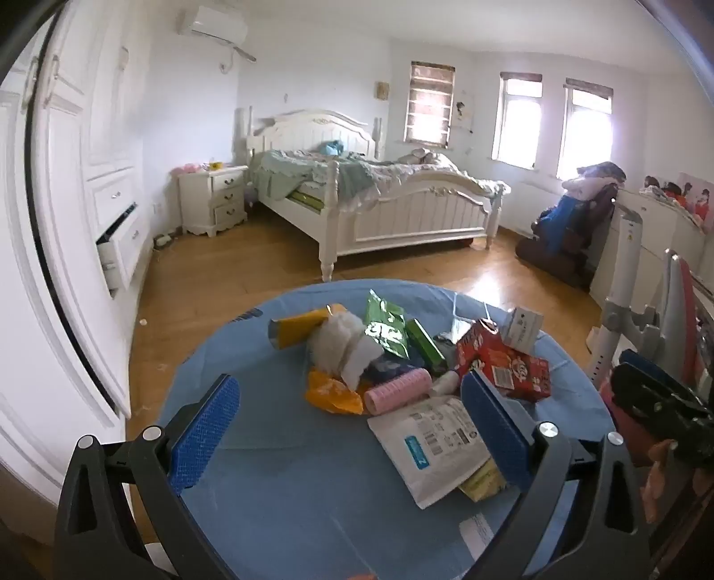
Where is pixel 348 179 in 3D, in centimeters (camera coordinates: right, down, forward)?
(-1.6, -65.2, 142.1)

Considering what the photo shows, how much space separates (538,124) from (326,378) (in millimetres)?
3976

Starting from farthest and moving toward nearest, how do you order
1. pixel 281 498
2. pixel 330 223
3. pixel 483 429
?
pixel 330 223, pixel 281 498, pixel 483 429

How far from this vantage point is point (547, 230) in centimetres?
211.2

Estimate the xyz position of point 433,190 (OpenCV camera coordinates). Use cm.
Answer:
(59.9, -77.7, 182.2)

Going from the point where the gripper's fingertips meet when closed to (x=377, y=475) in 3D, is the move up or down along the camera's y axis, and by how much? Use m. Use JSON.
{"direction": "down", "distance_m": 0.116}

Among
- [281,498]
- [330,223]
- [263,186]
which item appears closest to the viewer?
[281,498]

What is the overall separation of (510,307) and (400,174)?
3.628 feet

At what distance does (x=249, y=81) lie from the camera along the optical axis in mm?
2342

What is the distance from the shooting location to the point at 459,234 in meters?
2.260

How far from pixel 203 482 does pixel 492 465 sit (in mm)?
245

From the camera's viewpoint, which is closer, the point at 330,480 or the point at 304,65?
the point at 330,480

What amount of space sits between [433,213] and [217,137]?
7.931ft

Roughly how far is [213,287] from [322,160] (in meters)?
1.829

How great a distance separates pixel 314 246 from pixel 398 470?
2.077 metres

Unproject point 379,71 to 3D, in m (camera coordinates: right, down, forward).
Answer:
(0.425, -3.340, 3.016)

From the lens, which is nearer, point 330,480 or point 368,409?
point 330,480

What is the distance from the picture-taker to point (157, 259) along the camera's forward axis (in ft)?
5.941

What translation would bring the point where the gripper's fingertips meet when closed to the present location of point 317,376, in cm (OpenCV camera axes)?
(-3.5, 4.7, 14.7)

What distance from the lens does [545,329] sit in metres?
1.405

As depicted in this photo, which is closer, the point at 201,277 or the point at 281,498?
the point at 281,498

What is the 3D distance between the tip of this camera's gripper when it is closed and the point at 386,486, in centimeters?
13.9

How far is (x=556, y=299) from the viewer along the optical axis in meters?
1.767

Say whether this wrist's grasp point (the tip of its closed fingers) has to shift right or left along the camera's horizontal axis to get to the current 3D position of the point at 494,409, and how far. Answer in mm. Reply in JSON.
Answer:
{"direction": "right", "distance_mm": 49}

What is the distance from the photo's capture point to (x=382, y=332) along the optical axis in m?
0.315

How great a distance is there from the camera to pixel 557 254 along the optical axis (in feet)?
6.848

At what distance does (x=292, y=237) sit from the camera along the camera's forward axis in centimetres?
230.9
